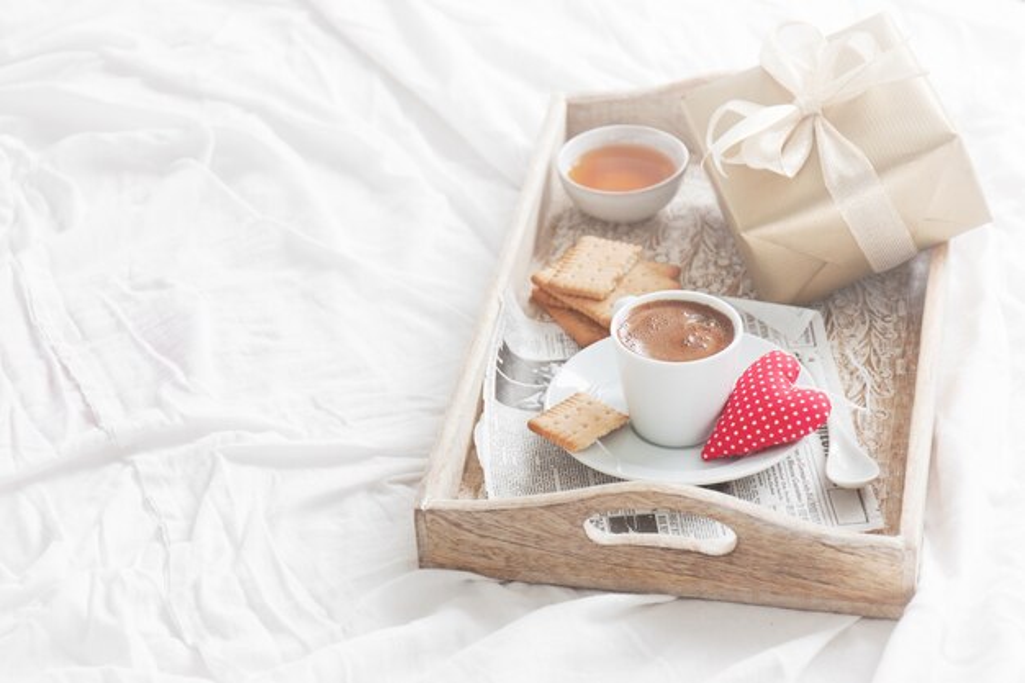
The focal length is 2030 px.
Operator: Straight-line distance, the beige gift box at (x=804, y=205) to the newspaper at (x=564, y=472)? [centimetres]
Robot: Roughly 23.5 centimetres.
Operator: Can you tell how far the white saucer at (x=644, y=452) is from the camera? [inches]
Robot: Maybe 43.4 inches.
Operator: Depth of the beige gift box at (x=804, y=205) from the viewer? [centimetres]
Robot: Somewhere near 121.1 centimetres.
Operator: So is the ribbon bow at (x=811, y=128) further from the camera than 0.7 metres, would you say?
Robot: yes
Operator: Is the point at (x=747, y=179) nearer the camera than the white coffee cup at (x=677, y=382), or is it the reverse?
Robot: Should be the white coffee cup at (x=677, y=382).
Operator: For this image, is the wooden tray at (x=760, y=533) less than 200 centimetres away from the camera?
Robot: yes
